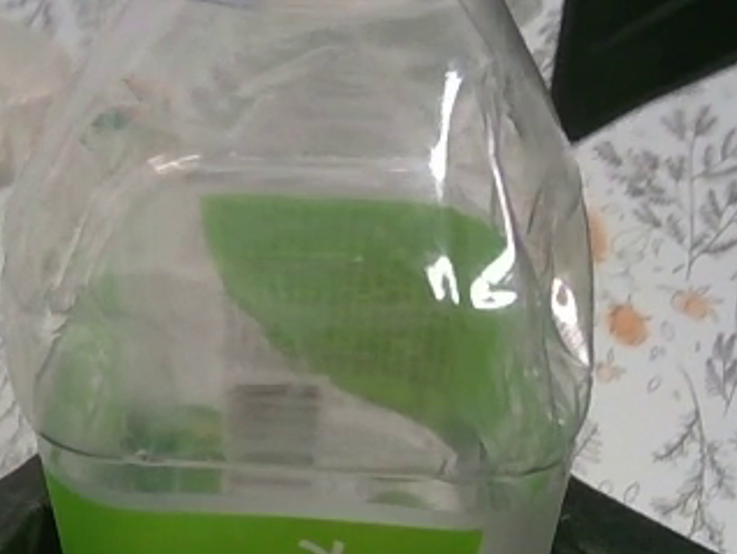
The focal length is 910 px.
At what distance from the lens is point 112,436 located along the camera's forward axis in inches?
3.28

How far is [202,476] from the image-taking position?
0.268ft

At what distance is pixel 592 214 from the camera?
18.67 inches

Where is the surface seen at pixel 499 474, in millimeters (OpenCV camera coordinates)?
(12, 19, 86)

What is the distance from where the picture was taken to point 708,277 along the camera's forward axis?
466 millimetres

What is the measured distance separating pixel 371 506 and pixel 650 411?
363mm

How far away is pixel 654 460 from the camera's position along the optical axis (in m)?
0.41

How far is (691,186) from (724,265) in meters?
0.05

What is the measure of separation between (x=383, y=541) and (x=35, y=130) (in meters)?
0.36

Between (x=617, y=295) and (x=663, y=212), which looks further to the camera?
(x=663, y=212)

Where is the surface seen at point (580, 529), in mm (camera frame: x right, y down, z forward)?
(23, 27, 99)

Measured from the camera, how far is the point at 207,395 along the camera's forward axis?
8.3cm

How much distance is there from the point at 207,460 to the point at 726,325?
41.6 cm

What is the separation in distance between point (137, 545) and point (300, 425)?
0.064 ft

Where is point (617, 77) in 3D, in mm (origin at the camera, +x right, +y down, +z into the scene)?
(73, -59, 278)

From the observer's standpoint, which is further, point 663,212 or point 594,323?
point 663,212

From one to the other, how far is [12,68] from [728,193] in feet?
1.20

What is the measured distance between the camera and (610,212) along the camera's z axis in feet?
1.57

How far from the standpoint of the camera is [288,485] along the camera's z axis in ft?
0.27

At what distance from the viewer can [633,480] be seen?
0.40 metres
